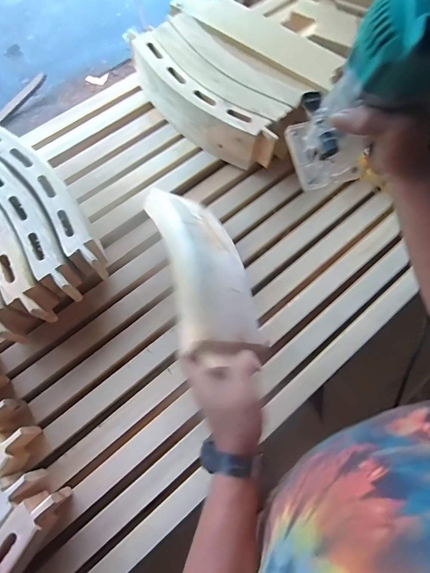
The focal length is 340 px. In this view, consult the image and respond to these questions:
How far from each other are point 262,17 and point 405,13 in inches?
22.45

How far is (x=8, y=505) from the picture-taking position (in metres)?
0.404

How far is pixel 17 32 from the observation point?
2054mm

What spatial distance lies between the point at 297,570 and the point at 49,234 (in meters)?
0.470

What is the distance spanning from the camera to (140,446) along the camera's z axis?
1.610 feet

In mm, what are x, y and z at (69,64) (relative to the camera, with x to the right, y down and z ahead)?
(-858, -1311, 1988)

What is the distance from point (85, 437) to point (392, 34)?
0.584 meters

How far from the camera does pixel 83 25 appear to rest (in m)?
2.103

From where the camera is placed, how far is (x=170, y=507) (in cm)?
55.6

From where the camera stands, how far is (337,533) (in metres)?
0.221

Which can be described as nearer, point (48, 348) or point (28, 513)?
point (28, 513)

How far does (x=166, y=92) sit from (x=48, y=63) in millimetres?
1874

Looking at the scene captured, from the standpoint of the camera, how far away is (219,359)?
37.1 cm

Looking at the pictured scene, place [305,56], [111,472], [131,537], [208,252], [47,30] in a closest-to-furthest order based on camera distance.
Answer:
[208,252] → [111,472] → [131,537] → [305,56] → [47,30]

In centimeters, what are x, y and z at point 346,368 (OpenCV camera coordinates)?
(24.6, 15.4, 63.1)

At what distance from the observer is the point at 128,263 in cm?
56.7

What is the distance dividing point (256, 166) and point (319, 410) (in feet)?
1.534

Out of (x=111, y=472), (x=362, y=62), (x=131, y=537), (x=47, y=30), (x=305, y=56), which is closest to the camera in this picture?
(x=362, y=62)

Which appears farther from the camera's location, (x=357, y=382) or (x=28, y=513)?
(x=357, y=382)

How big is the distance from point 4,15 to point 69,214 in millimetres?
2496

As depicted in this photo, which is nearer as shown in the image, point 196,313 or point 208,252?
point 196,313

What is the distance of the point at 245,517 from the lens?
327 mm

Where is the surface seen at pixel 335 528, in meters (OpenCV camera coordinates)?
(0.081, 0.162, 0.225)
